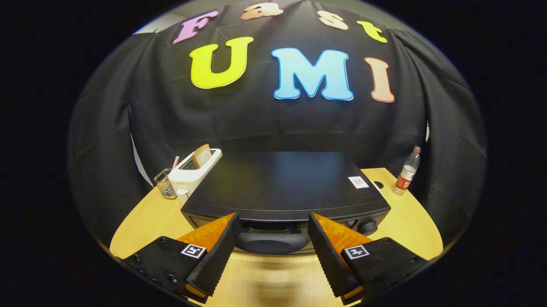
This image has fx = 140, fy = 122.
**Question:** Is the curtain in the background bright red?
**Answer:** No, the curtain in the background is black.

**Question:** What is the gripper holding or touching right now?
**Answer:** The gripper doesn't appear to be holding anything, as its fingers are open with nothing gripped between them.

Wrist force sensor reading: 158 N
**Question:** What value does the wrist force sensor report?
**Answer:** The wrist force sensor reports 158 N.

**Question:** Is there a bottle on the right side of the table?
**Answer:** Yes, a bottle is standing on the right side of the table.

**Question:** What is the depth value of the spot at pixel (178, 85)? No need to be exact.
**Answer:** The z-distance from the camera to the spot at pixel (178, 85) is 51 centimeters.

